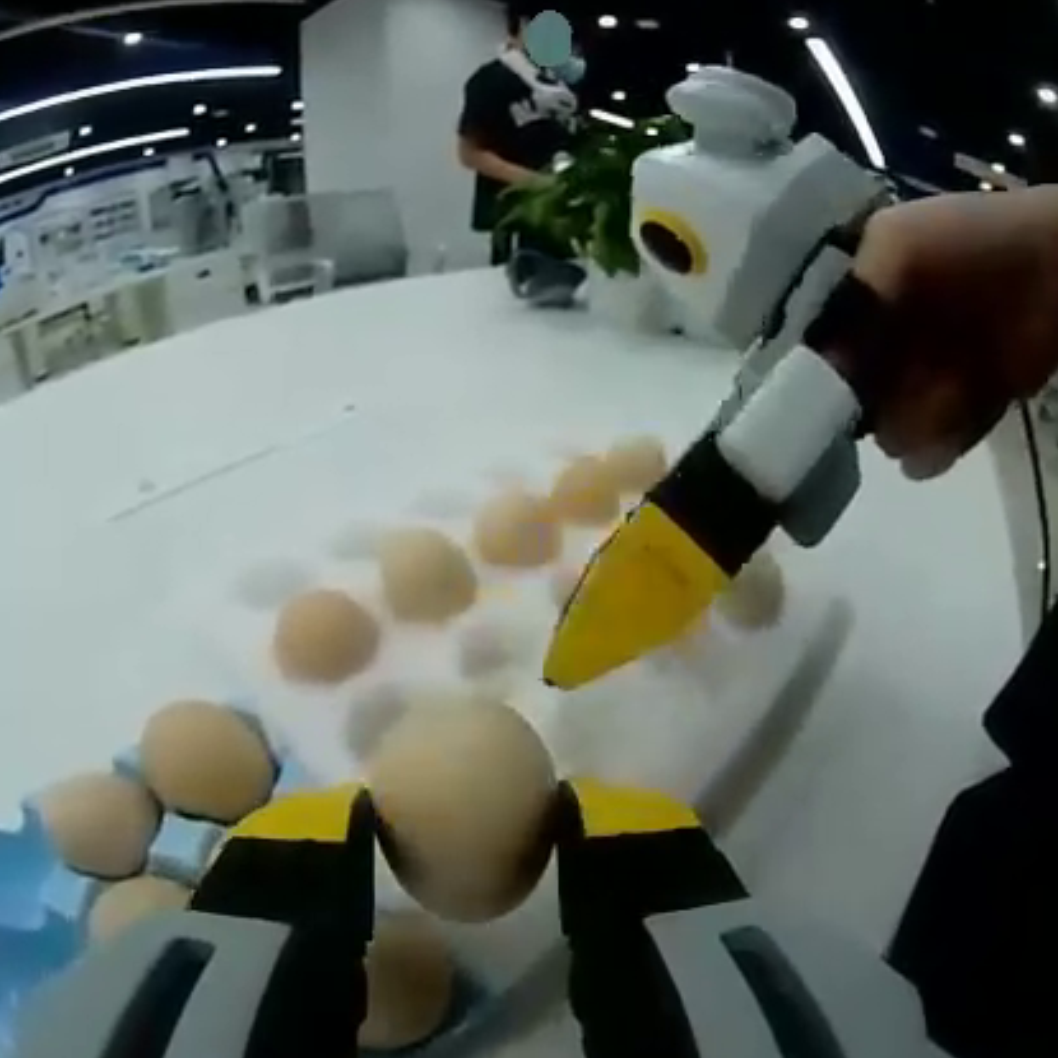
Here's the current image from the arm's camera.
1. Which way, left or right, is the correct direction to pan the camera to centre the brown egg near (325,643)? Return JSON.
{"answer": "left"}
2. If the brown egg near (325,643) were slid straight up to the top edge of the photo, would it still be in the right half? Return JSON.
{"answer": "no"}
3. Scanning this photo from top to bottom, which of the potted plant near (579,210) or the brown egg near (325,643) do you reach last? Return JSON.
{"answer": "the brown egg"}
